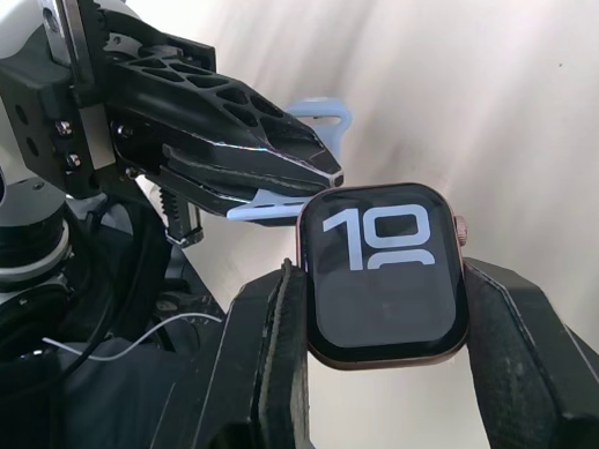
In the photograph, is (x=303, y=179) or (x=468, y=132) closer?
(x=303, y=179)

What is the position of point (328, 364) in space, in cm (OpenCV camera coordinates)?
(0.6, 2.8, 9.0)

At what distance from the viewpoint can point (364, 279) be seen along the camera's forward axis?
93 millimetres

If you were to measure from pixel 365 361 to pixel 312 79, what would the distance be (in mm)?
204

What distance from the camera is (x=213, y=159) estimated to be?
120 mm

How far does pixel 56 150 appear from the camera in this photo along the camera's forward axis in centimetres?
13.4

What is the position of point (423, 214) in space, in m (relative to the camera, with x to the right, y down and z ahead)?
(0.027, -0.002, 0.097)

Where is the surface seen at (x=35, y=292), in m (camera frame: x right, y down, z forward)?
(-0.175, 0.045, 0.311)

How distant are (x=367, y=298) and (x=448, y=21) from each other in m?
0.15

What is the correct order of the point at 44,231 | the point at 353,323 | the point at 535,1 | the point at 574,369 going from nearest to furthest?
the point at 574,369
the point at 353,323
the point at 535,1
the point at 44,231

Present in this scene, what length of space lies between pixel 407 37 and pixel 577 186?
0.355 feet

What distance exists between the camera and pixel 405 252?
0.308 feet

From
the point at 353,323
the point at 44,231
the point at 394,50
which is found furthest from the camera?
the point at 44,231

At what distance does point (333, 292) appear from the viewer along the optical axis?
0.09 metres

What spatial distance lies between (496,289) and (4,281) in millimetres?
309

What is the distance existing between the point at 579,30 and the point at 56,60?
0.16m

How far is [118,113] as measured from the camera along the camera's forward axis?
0.435ft

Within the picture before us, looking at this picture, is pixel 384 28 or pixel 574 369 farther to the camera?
pixel 384 28

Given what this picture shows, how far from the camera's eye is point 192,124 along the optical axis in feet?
0.39

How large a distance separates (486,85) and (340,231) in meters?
0.11

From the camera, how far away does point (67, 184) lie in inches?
5.57

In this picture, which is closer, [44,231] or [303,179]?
[303,179]

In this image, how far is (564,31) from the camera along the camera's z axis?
146 mm
